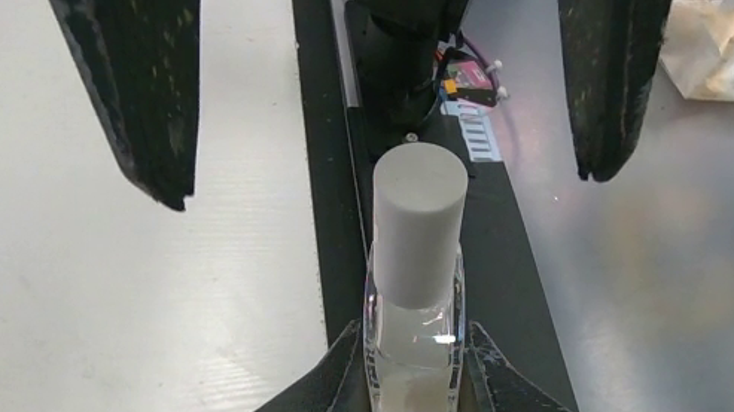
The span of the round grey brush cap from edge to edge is 1.4 centimeters.
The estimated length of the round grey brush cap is 3.0 centimeters.
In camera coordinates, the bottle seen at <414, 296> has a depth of 10.6 centimeters.
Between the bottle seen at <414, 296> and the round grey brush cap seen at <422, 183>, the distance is 2.2 centimeters.
